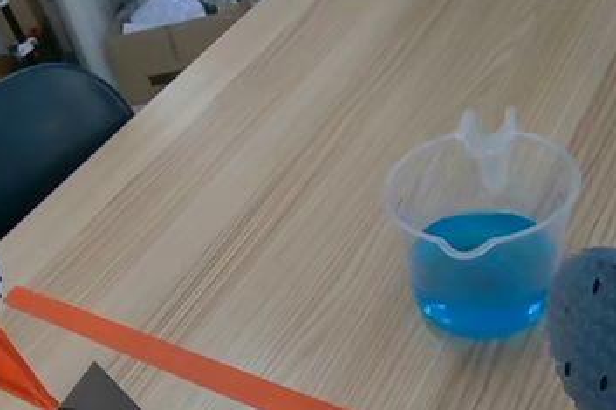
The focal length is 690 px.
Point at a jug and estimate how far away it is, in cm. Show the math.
Position in the image: (479, 201)
Edge pixels: (440, 327), (500, 128)
Span in pixels = sqrt((500 - 440)^2 + (327 - 128)^2) = 208 px
Real span ≈ 11.5 cm
Distance = focal length * real span / span in pixels = 690 * 11.5 / 208 = 38.1 cm
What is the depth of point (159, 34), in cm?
218.0
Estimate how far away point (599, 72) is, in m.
0.53
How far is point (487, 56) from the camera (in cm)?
58.8
